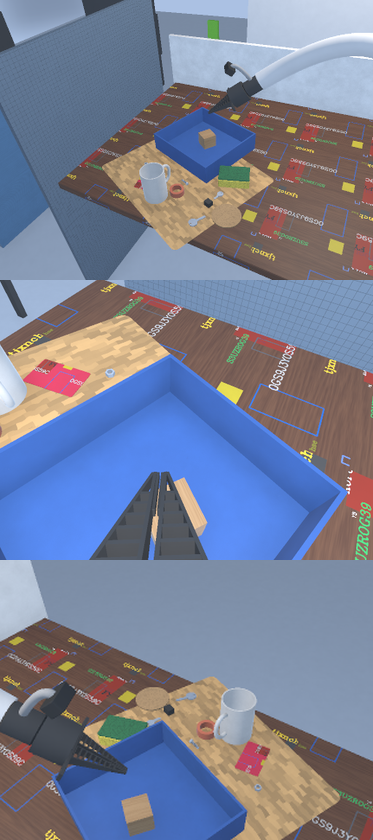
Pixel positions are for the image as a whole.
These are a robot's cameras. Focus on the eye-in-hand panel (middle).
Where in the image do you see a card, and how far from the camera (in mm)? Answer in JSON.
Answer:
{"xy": [57, 377], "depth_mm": 403}

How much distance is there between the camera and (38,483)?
0.302 meters

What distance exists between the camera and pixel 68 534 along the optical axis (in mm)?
272

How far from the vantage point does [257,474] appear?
326 mm

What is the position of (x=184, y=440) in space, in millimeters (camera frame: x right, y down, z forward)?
(-2, 27, 349)

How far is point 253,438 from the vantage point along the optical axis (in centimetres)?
30.5

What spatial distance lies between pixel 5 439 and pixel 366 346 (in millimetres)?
650

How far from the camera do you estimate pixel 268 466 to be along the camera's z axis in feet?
1.023

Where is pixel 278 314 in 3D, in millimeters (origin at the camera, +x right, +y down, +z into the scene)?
(199, -227, 561)

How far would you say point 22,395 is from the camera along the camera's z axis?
1.217ft

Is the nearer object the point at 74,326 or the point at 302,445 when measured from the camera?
the point at 302,445

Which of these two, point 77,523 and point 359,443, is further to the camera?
point 359,443

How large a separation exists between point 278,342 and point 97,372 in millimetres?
333

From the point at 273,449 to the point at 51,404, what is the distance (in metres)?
0.307

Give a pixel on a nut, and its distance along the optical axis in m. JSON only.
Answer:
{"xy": [109, 373], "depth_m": 0.407}

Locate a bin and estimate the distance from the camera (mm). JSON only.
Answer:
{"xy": [144, 435], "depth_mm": 349}

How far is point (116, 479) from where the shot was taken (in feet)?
1.019

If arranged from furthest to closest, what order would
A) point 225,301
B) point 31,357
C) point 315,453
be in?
point 225,301 → point 31,357 → point 315,453

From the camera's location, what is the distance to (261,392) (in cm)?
41.3

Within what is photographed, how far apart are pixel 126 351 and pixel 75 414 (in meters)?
0.198
